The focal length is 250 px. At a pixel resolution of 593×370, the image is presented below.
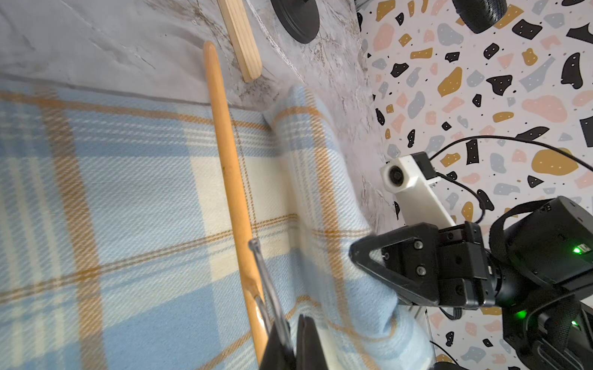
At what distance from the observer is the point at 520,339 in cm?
24.0

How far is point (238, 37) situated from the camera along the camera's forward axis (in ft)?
0.95

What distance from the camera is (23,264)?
5.41 inches

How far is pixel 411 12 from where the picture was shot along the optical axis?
2.018 ft

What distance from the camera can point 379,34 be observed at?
66.7 centimetres

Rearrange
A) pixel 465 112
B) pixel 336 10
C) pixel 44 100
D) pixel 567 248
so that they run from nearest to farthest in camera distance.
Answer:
pixel 44 100 < pixel 567 248 < pixel 336 10 < pixel 465 112

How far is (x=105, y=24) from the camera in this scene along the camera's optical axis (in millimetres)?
201

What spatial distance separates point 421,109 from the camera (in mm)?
634

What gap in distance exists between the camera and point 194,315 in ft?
0.67

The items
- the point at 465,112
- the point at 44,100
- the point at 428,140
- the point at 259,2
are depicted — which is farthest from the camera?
the point at 428,140

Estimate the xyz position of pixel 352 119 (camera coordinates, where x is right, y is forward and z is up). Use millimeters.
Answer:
(113, 511, 124)

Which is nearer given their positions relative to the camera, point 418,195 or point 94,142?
point 94,142

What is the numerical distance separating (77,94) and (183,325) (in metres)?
0.18

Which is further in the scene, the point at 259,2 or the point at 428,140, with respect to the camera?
the point at 428,140

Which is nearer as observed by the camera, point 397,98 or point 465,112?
point 465,112

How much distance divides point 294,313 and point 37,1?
32.9 cm

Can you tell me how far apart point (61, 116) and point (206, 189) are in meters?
0.11

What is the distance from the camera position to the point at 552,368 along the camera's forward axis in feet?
0.75

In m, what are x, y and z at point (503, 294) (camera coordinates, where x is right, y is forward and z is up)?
(0.193, 0.233, -0.096)

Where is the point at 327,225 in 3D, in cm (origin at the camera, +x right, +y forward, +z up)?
(2.8, 22.7, -3.5)

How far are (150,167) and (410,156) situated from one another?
24.1 cm

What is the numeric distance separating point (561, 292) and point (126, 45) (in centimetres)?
42.5

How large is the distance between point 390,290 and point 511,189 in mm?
507
